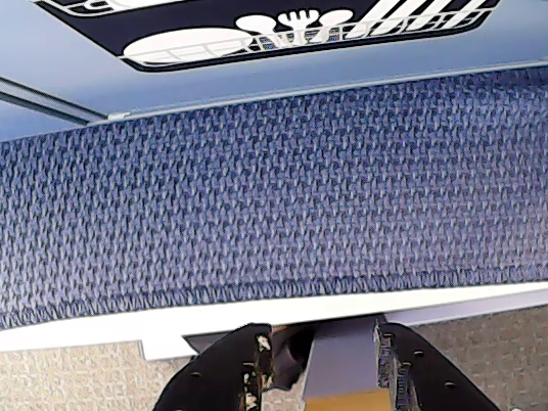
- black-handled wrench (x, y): Not in the image.
